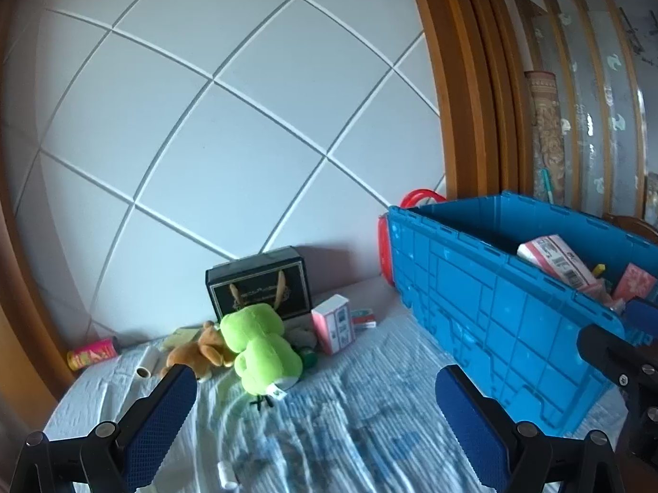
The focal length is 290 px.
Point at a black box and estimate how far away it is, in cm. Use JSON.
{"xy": [258, 284], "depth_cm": 78.8}
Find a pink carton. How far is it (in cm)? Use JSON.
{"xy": [335, 329], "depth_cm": 67.0}
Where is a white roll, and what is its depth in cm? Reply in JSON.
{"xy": [147, 363], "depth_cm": 68.9}
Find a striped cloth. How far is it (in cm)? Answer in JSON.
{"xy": [345, 456], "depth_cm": 43.5}
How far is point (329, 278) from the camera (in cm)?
100.5
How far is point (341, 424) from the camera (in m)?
0.501
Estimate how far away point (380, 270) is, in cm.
106.2
